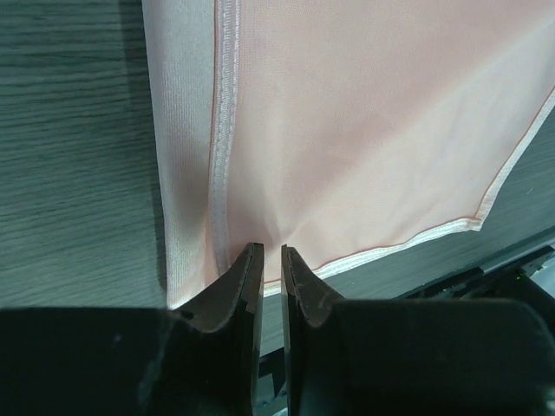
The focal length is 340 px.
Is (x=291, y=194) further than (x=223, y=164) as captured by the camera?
Yes

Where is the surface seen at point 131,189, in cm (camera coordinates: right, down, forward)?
(-5.2, -0.7, 12.0)

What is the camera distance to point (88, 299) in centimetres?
14.4

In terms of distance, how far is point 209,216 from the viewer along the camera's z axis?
140 mm

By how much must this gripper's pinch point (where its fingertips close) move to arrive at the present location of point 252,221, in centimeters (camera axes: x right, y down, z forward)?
(-0.8, -1.3, 0.3)

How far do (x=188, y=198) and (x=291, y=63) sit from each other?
2.42 inches

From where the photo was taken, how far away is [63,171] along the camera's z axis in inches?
4.13

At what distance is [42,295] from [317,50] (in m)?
0.138

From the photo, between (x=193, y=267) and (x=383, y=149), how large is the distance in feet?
0.352

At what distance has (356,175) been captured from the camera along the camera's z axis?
170mm

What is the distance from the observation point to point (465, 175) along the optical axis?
0.732ft

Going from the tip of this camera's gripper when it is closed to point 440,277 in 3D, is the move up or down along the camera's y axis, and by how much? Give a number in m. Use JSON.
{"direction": "down", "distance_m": 0.052}

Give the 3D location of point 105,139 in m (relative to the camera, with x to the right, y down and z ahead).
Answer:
(-0.054, -0.022, 0.105)

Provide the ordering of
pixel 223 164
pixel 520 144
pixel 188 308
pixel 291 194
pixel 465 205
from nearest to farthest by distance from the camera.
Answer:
1. pixel 188 308
2. pixel 223 164
3. pixel 291 194
4. pixel 520 144
5. pixel 465 205

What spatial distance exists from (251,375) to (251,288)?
0.074ft

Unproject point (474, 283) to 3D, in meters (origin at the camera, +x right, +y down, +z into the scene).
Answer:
(0.236, 0.089, 0.405)

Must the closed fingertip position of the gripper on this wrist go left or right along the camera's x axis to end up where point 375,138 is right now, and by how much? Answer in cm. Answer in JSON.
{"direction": "right", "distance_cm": 4.9}

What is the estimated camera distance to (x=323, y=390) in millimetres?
45

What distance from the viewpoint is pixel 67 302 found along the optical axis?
0.139 meters

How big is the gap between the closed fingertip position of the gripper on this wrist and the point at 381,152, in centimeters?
7.4

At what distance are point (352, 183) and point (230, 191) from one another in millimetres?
67

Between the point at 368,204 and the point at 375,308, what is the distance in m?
0.164

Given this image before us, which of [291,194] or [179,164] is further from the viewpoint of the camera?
[291,194]

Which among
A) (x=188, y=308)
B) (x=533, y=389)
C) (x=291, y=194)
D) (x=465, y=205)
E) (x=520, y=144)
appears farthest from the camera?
(x=465, y=205)

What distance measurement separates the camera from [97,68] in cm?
9.2

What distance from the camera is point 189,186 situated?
4.99 inches
